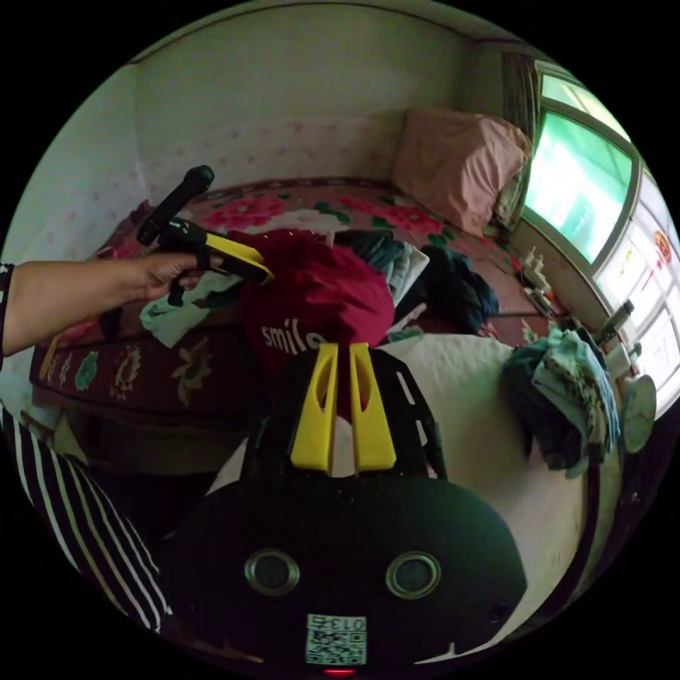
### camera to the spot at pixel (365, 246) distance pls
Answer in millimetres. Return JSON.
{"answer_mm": 426}

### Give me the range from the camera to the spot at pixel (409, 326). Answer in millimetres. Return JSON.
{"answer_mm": 526}

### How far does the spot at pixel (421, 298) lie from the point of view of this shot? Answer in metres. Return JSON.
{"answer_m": 0.547}

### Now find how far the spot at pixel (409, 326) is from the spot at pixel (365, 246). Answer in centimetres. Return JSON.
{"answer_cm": 24.1}

